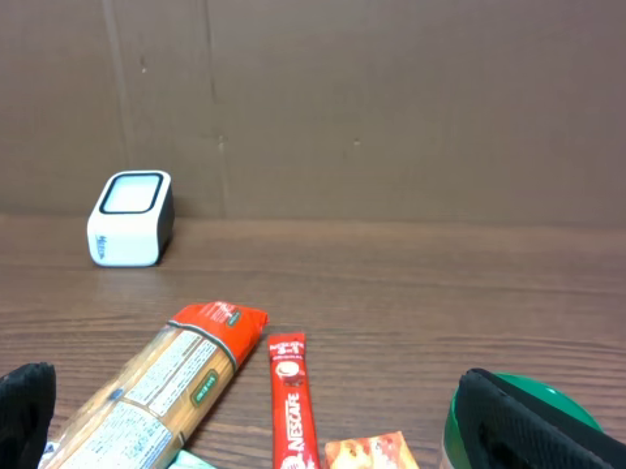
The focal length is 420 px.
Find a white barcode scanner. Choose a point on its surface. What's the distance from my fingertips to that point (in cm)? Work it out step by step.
Where the fingertips would meet: at (254, 388), depth ~ 9.5 cm
White barcode scanner: at (133, 214), depth ~ 52.1 cm
Forward = object depth - fingertip depth = 52.1 - 9.5 = 42.6 cm
Right of the fingertips ~ -15.0 cm
Down from the fingertips ~ -5.8 cm
Straight-line distance = sqrt(forward**2 + right**2 + down**2) = sqrt(42.6**2 + (-15.0)**2 + (-5.8)**2) = 45.5 cm
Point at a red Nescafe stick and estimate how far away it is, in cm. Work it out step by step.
Position in the image: (295, 438)
Opposite edges: (273, 402), (310, 400)
Size in the image = sqrt((310 - 273)**2 + (402 - 400)**2) = 37 px
True size ~ 2.7 cm
Distance = focal length * true size / size in the image = 420 * 2.7 / 37 = 30.6 cm
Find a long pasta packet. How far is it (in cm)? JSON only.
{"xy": [131, 427], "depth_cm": 26.4}
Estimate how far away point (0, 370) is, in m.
0.37
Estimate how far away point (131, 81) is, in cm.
60.0
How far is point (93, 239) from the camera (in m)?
0.52
